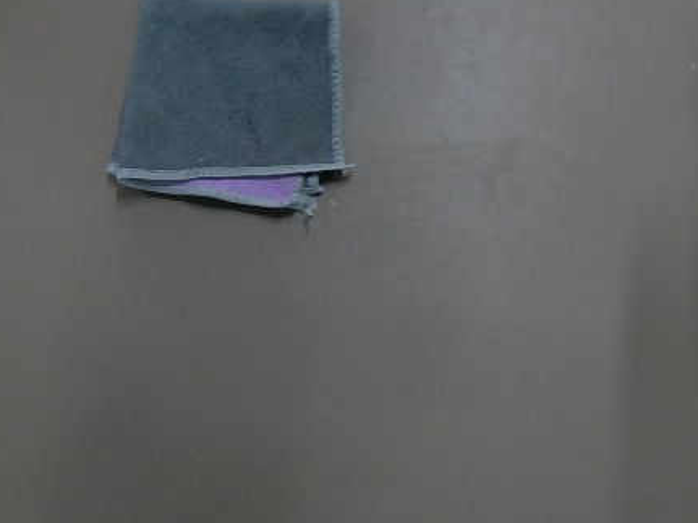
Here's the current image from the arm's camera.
In three-dimensional space, how far apart are pixel (655, 460) and pixel (28, 170) in meters? Tell me briefly.
About 0.389 m, straight-line.
Straight-line distance, pixel (616, 76) to pixel (588, 97) in meters? Tell me briefly.
approx 0.021 m
distance from camera to pixel (481, 446) in meters? Tell me briefly.
Roughly 0.398 m from the viewpoint.
So how far away from us is pixel (28, 170) in this picture in meters? Answer in a sentence.
Its depth is about 0.442 m.
How far back from the lens is pixel (297, 376) in meters? Answer in a sentence.
It's roughly 0.408 m from the lens.
